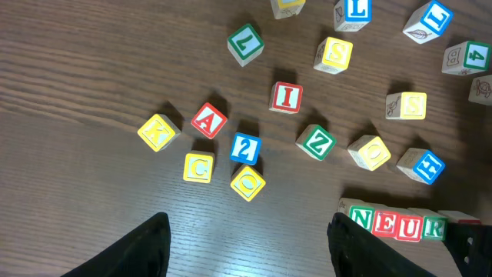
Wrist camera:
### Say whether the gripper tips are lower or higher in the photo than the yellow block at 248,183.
Lower.

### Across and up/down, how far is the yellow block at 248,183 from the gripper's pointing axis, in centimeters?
Right: 0.2 cm; down: 9.3 cm.

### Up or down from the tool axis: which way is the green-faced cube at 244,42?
Up.

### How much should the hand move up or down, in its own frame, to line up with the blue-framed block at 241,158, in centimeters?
Down: 6.8 cm.

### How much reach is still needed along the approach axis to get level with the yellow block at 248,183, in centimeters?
15.5 cm.

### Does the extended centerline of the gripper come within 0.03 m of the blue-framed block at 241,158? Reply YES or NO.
NO.

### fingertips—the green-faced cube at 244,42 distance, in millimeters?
219 mm.

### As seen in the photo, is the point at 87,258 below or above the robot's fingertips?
Below.

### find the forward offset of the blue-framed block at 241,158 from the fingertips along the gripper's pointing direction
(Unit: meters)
0.165 m.

